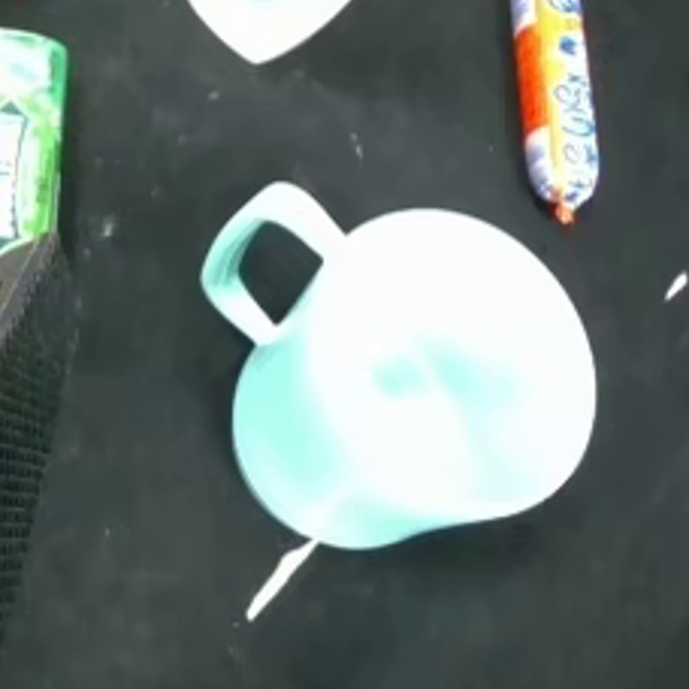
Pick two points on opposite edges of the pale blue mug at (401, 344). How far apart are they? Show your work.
Physical size ~ 7.6 cm
Edges: (377, 220), (438, 528)
Size in the image = sqrt((438 - 377)**2 + (528 - 220)**2) = 314 px
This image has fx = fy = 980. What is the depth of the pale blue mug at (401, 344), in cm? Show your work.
Distance from the camera = focal length * physical size / size in the image = 980 * 7.6 / 314 = 23.7 cm
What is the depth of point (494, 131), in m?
0.392
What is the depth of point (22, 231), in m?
0.286
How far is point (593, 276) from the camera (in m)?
0.384
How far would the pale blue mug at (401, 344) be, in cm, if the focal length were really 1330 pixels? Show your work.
Distance from the camera = focal length * physical size / size in the image = 1330 * 7.6 / 314 = 32.2 cm
